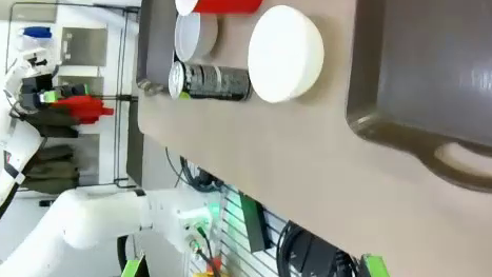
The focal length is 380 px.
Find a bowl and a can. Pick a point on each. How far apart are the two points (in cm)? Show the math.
Bowl: at (287, 53), depth ≈ 40.7 cm
Can: at (191, 81), depth ≈ 50.1 cm
Gap across the image ≈ 11.9 cm
Depth gap = 50.1 - 40.7 = 9.4 cm
Total distance = sqrt(gap across the image^2 + depth gap^2) = sqrt(11.9^2 + 9.4^2) = 15.2 cm
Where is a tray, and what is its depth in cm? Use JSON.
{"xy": [467, 35], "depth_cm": 27.3}
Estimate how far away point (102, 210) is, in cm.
85.1
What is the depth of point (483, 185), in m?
0.24
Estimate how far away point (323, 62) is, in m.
0.43
